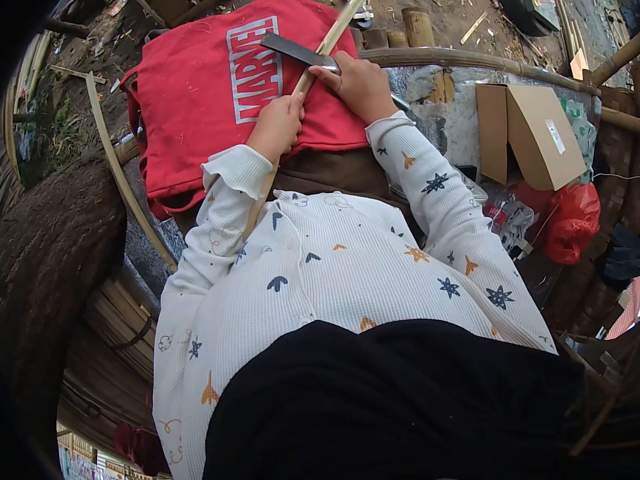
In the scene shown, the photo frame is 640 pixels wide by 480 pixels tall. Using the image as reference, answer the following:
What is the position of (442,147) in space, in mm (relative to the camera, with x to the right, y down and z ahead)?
(283, -221, 497)

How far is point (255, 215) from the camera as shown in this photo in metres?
0.339

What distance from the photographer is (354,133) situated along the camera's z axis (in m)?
0.336

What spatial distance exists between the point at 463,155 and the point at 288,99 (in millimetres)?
479

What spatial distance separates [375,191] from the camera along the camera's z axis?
1.292 feet

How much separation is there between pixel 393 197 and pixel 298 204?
0.217 m

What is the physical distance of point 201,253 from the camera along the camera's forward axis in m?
0.286

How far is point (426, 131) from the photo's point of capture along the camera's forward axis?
19.07 inches

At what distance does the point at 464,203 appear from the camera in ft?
0.964

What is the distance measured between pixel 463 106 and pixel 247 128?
499mm

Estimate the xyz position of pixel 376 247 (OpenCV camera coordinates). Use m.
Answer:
(0.055, 0.007, 0.234)

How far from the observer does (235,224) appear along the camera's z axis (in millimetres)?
297

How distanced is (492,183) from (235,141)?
73.3cm

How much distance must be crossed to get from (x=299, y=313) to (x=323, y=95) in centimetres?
29.0

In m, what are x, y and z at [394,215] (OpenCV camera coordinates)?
(0.105, -0.034, 0.336)

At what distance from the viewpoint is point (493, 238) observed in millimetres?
274

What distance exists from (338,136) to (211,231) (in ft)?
0.710

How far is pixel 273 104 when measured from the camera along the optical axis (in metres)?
0.283
